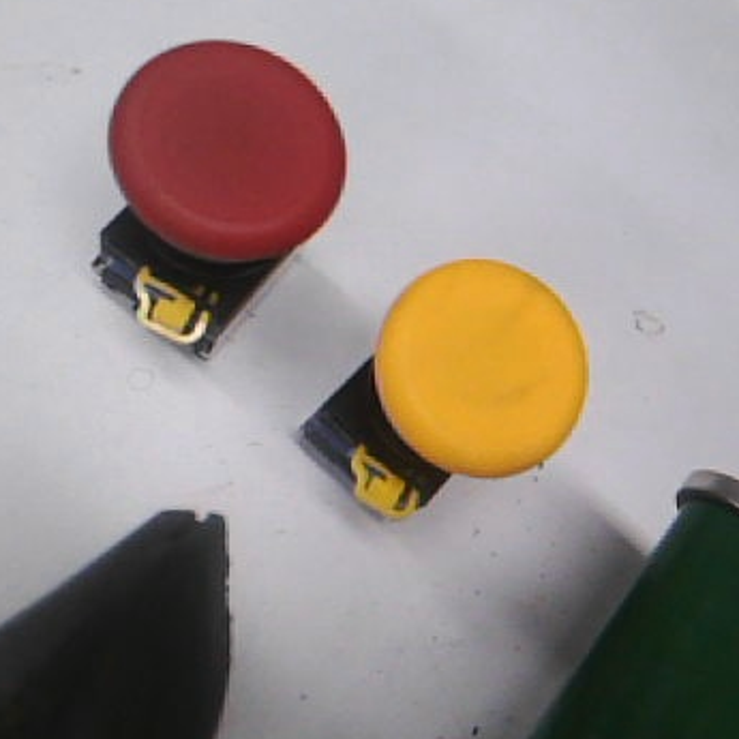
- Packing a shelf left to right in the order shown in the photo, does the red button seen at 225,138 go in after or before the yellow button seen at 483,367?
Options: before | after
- before
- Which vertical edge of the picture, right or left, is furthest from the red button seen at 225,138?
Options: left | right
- right
